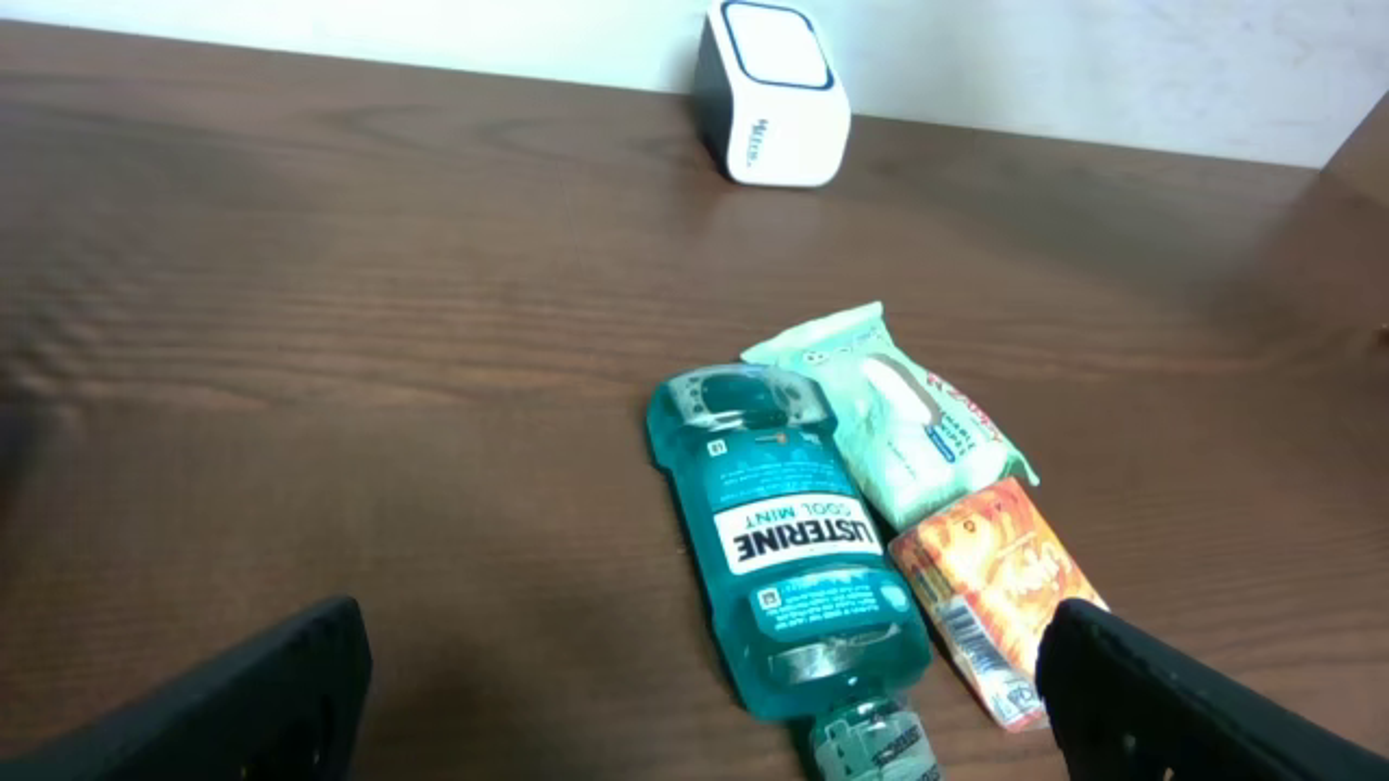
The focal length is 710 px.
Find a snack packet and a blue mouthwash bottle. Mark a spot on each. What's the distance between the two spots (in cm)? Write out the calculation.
Snack packet: at (990, 571), depth ≈ 23.7 cm
Blue mouthwash bottle: at (812, 610), depth ≈ 21.3 cm
Gap across the image ≈ 6.4 cm
Depth gap = 23.7 - 21.3 = 2.4 cm
Distance = √(gap across the image² + depth gap²) = √(6.4² + 2.4²) = 6.8 cm
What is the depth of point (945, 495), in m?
0.276
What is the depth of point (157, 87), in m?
0.419
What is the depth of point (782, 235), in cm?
45.1
